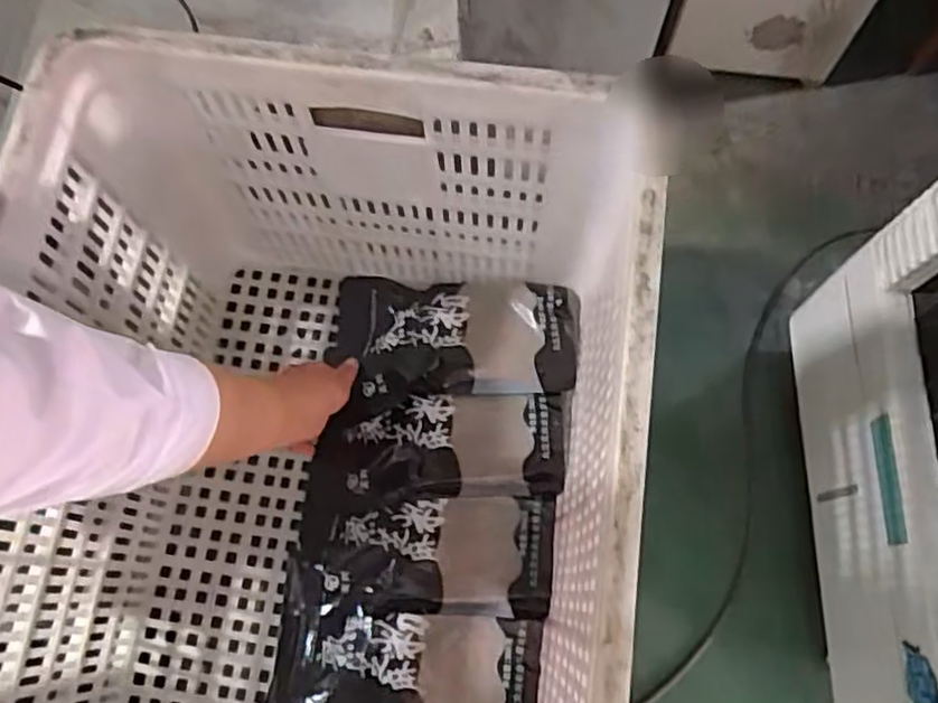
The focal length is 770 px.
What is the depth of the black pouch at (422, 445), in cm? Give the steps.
Opposite edges: (312, 458), (567, 440)
Actual span ~ 24.7 cm
Span in the image = sqrt((567 - 312)**2 + (458 - 440)**2) = 256 px
Distance from the camera = focal length * actual span / span in the image = 770 * 24.7 / 256 = 74.3 cm
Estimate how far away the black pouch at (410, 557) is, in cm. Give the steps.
Opposite edges: (297, 549), (552, 557)
Actual span ~ 24.0 cm
Span in the image = sqrt((552 - 297)**2 + (557 - 549)**2) = 255 px
Distance from the camera = focal length * actual span / span in the image = 770 * 24.0 / 255 = 72.5 cm
